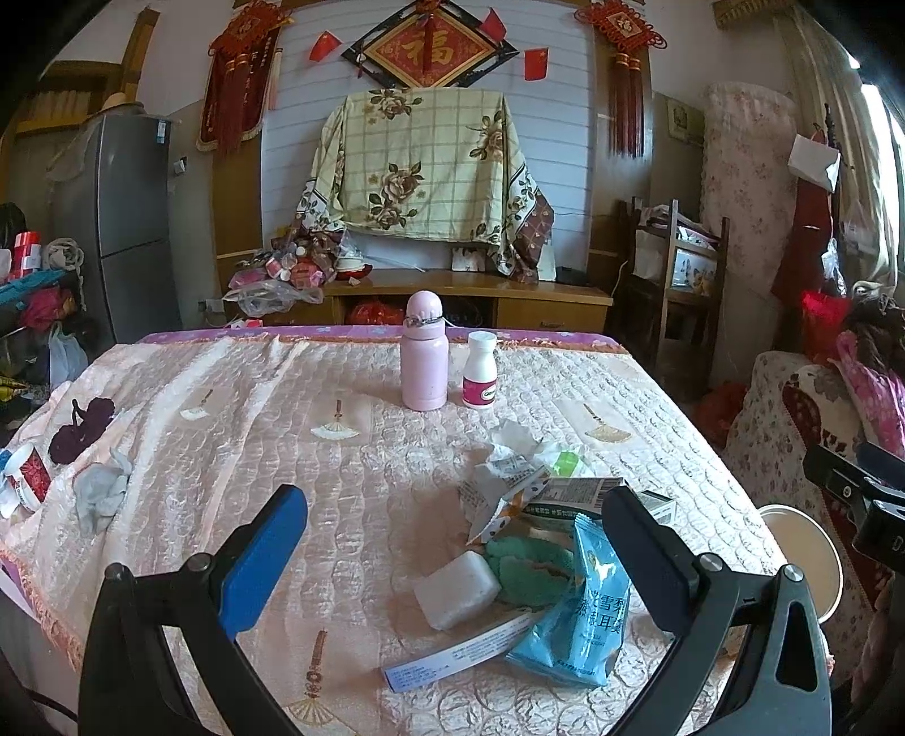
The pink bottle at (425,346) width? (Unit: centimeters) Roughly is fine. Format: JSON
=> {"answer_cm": 7}
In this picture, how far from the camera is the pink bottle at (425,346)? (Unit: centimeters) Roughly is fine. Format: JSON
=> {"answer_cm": 46}
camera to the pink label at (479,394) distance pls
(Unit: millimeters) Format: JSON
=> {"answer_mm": 499}
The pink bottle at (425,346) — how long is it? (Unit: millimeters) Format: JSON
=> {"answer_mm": 171}
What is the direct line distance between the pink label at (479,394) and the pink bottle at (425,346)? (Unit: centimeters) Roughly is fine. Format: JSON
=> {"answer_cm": 11}
